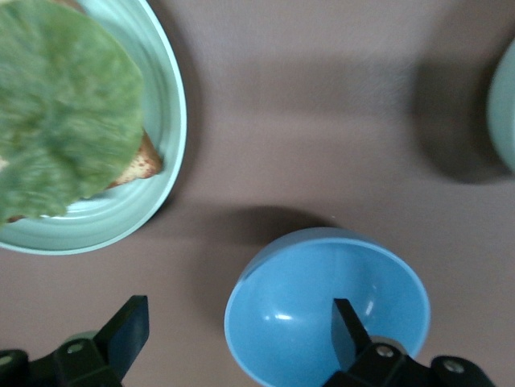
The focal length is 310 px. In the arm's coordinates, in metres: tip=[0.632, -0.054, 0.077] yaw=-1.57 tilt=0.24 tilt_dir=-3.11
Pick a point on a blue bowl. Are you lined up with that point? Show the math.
Blue bowl: at (279, 305)
Spot straight below the gripper: (242, 279)
Gap right in the image ≈ 0.026 m
Gap up in the image ≈ -0.057 m
Image right, in the arm's axes = (cos(yaw), sin(yaw)) = (cos(-1.57), sin(-1.57)) = (0.001, -1.000)
Image up, in the arm's axes = (-sin(yaw), cos(yaw)) = (1.000, 0.001)
Move = gap right × image right + gap up × image up = 0.026 × (0.001, -1.000) + (-0.057) × (1.000, 0.001) = (-0.057, -0.026) m
Goal = tip + move = (0.632, -0.054) + (-0.057, -0.026) = (0.575, -0.080) m
Distance to move = √((-0.057)² + (-0.026)²) = 0.063 m
Lined up (within 0.02 m)? 0.063 ≥ 0.02, so no
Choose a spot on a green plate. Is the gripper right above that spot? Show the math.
Green plate: at (95, 222)
Spot straight below the gripper: (242, 279)
Gap right in the image ≈ -0.109 m
Gap up in the image ≈ 0.024 m
Image right, in the arm's axes = (cos(yaw), sin(yaw)) = (cos(-1.57), sin(-1.57)) = (0.001, -1.000)
Image up, in the arm's axes = (-sin(yaw), cos(yaw)) = (1.000, 0.001)
Move = gap right × image right + gap up × image up = -0.109 × (0.001, -1.000) + 0.024 × (1.000, 0.001) = (0.024, 0.109) m
Goal = tip + move = (0.632, -0.054) + (0.024, 0.109) = (0.656, 0.055) m
Distance to move = √(0.024² + 0.109²) = 0.112 m
Lined up (within 0.02 m)? 0.112 ≥ 0.02, so no
